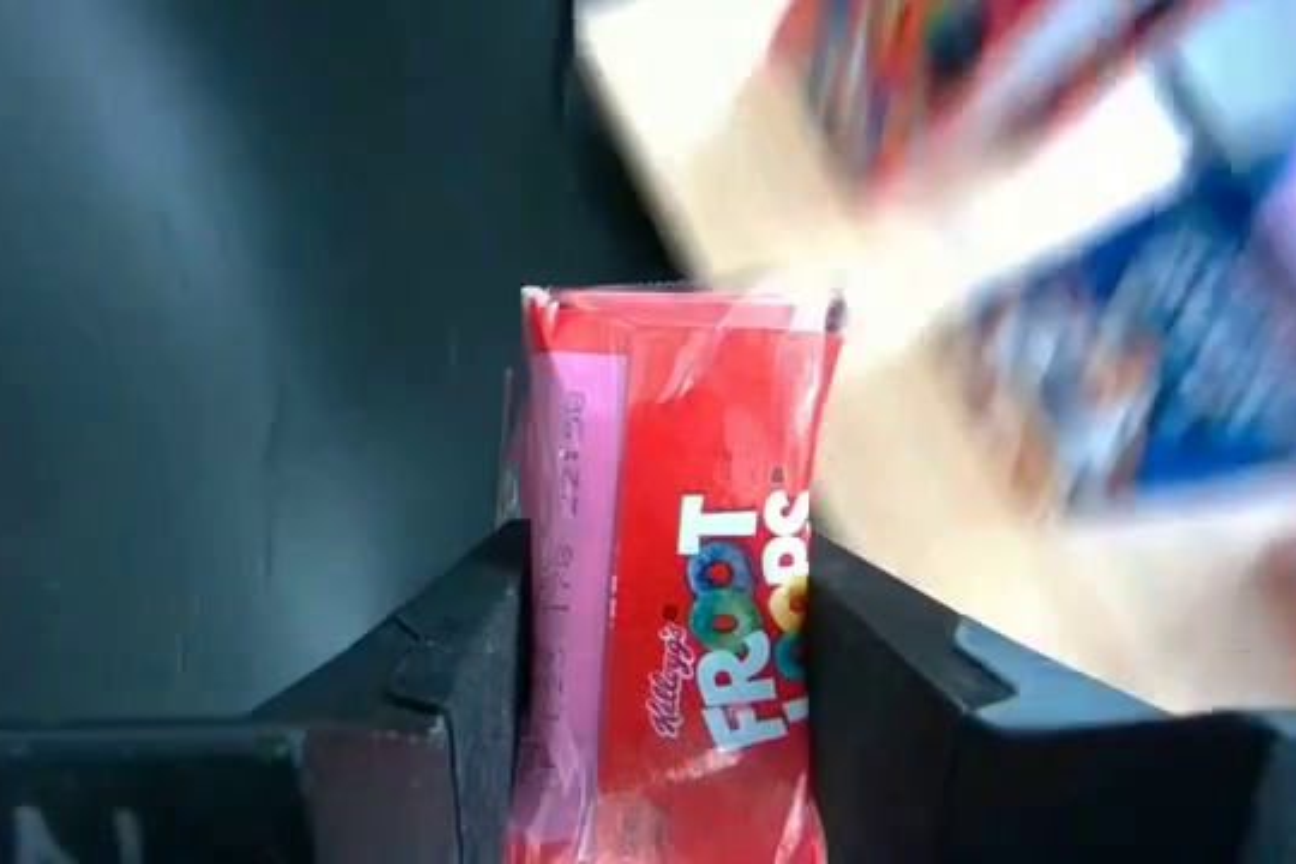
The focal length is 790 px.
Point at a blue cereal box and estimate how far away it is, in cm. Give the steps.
Pixel: (1155, 370)
Opposite edges: (1086, 248), (1211, 478)
Apparent size = √((1211 - 1086)² + (478 - 248)²) = 262 px
Real size ≈ 6.4 cm
Depth = focal length × real size / apparent size = 790 × 6.4 / 262 = 19.3 cm
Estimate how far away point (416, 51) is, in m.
0.320
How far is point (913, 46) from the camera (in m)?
0.221
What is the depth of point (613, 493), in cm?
8.5
